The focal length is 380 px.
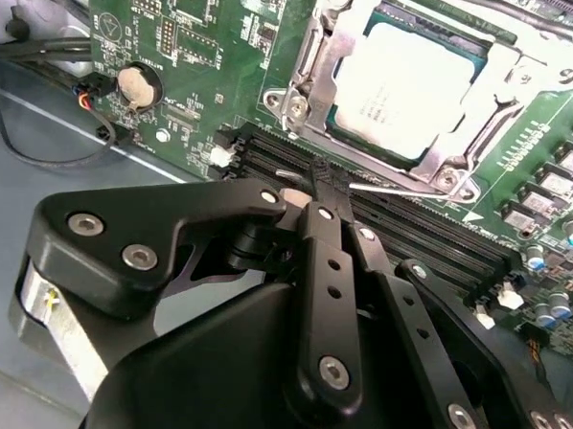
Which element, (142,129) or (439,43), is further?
(142,129)

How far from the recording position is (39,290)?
2.82 inches

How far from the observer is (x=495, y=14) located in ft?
0.394

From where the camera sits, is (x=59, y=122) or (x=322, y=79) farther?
(x=59, y=122)

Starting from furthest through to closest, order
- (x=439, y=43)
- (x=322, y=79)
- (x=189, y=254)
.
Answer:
1. (x=322, y=79)
2. (x=439, y=43)
3. (x=189, y=254)

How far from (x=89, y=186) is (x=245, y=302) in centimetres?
14.6

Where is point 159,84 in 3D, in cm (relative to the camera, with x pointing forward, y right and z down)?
(18.4, -6.1, -6.3)

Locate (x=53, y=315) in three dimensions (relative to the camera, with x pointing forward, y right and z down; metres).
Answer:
(0.071, -0.043, 0.019)

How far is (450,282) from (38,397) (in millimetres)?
178

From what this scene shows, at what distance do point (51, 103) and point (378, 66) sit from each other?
0.190m

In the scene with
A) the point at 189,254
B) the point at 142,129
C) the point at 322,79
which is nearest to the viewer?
the point at 189,254

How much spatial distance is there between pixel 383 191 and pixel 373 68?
0.056m

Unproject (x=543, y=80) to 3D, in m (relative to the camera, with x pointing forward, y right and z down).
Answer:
(0.126, 0.087, -0.045)

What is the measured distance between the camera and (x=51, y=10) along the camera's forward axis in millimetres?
201

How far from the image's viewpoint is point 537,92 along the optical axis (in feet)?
0.420

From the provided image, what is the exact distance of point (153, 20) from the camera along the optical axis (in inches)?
6.54

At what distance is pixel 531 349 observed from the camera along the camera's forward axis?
0.189 m

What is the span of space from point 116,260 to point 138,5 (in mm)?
142

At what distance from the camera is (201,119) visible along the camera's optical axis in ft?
0.620

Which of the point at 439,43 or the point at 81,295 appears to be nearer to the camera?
the point at 81,295

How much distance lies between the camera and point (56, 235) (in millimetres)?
67

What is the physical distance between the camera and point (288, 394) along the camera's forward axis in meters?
0.062
